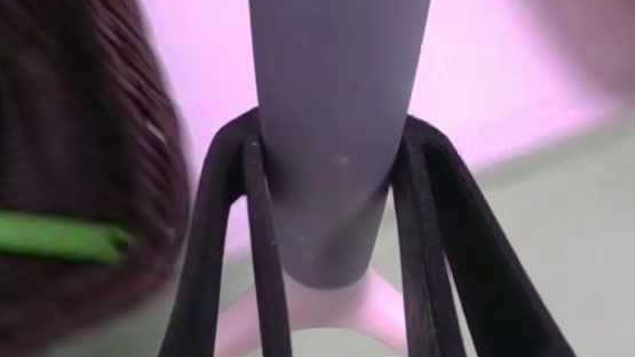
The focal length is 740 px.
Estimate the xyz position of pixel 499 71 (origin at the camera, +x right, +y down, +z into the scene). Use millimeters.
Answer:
(84, -50, 347)

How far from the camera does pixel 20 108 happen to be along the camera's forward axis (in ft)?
1.119

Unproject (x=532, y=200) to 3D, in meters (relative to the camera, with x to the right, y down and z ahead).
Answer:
(0.090, 0.009, 0.317)

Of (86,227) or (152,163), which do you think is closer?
(152,163)

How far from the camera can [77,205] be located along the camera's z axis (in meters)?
0.323

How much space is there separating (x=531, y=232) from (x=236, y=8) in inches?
6.91

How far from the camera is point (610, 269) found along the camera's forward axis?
0.305m

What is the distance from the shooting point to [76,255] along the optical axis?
31.1 cm

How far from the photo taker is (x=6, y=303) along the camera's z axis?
0.309m

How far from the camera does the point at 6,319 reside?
216 millimetres

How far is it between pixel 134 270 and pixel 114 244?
0.313 feet

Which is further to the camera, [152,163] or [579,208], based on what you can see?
[579,208]

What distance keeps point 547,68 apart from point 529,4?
0.036m

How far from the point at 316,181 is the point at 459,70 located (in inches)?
9.49

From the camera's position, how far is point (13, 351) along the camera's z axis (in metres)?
0.212

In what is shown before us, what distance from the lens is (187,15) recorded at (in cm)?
36.4

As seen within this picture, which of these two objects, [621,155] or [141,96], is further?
[621,155]
